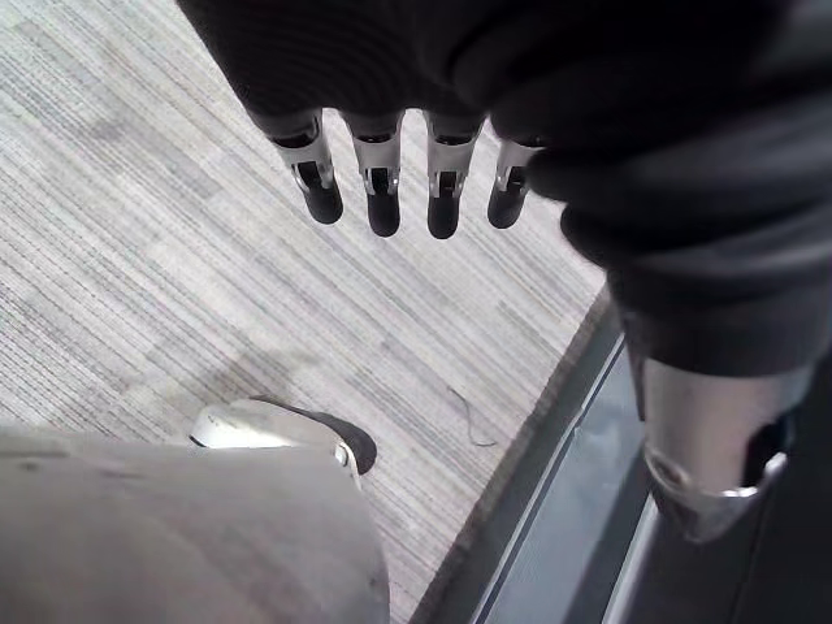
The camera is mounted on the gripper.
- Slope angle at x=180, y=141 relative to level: 0°
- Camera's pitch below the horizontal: 66°
